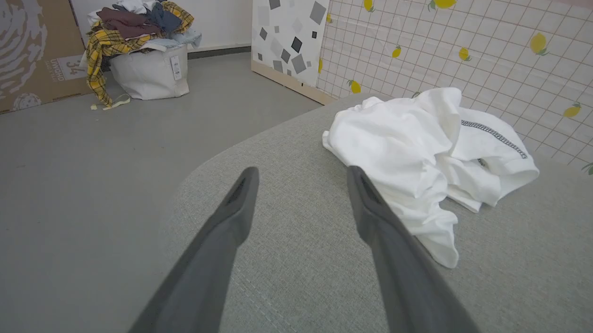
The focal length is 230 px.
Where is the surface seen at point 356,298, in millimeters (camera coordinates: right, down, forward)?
(48, 107, 190)

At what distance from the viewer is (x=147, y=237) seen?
0.63m

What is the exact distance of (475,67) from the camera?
2.596ft

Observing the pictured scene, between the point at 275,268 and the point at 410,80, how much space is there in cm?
100.4

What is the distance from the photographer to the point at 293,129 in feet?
1.22

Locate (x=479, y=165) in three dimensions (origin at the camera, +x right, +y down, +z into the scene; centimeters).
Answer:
(20.7, -0.1, 26.0)

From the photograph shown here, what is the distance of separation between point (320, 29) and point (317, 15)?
6.6cm

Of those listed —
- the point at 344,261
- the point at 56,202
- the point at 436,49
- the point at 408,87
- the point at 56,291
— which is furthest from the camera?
the point at 408,87

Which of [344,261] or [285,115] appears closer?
[344,261]

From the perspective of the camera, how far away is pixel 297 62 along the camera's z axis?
1293 mm

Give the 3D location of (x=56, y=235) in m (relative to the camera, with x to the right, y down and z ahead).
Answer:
(-0.666, 0.193, 0.609)

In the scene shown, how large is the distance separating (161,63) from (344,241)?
120.1cm

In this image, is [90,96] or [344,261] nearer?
[344,261]

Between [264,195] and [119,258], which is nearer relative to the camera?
[264,195]

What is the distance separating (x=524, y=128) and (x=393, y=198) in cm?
88.8

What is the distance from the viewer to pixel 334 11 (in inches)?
40.65

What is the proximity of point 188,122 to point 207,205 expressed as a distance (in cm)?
95.4

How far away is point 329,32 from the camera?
109.5cm

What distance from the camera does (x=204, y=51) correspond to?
1.70 m

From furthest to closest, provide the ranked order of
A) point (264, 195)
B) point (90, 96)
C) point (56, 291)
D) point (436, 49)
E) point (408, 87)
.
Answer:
point (90, 96), point (408, 87), point (436, 49), point (56, 291), point (264, 195)

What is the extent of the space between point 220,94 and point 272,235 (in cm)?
124.7

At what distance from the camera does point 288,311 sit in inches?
7.03

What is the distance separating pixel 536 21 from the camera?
0.64 metres
